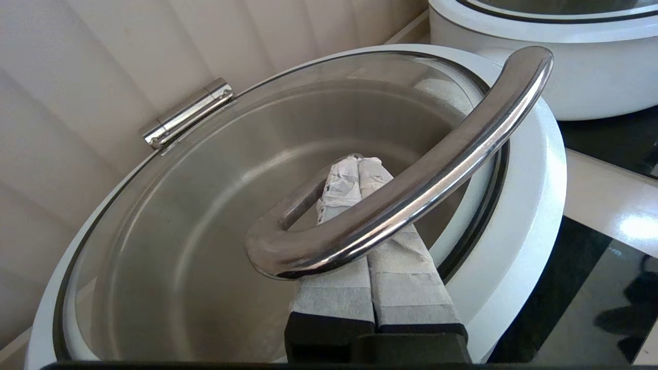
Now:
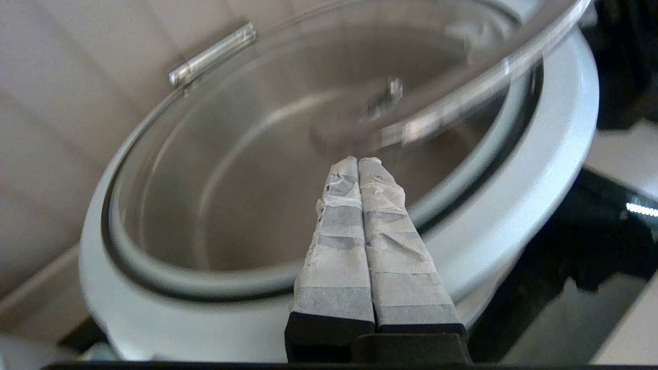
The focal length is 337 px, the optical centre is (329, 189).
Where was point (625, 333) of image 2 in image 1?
out of view
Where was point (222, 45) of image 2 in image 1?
[199, 105]
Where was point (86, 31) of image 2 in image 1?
[60, 99]
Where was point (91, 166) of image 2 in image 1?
[62, 229]
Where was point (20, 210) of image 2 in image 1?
out of view
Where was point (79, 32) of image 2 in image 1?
[52, 100]
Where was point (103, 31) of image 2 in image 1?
[77, 98]
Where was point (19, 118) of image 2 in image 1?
out of view
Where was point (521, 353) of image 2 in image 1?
out of view
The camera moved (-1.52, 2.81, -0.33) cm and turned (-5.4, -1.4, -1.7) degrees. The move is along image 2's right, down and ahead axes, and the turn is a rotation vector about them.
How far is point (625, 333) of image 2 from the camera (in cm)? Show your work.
In image 1: out of view, so can't triangulate
Estimated depth ~ 25.6 cm
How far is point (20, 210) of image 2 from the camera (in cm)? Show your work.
In image 1: out of view, so can't triangulate
Estimated depth ~ 36.8 cm
